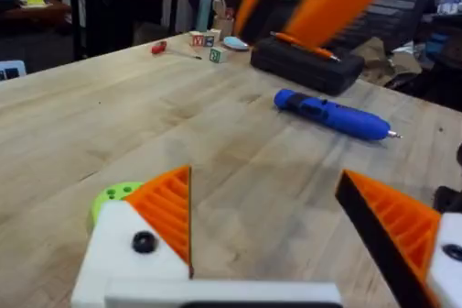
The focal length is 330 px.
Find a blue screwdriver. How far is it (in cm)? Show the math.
Position in the image: (358, 123)
Endpoints: (275, 95), (399, 137)
Span in the image = √((399 − 275)² + (137 − 95)²) = 131 px
Actual span ≈ 23.4 cm
Depth = focal length × actual span ÷ span in the image = 330 × 23.4 ÷ 131 = 58.9 cm
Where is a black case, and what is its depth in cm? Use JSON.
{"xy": [321, 73], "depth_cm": 74.0}
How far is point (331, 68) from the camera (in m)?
0.730
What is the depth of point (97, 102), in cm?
59.5
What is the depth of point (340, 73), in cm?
72.1
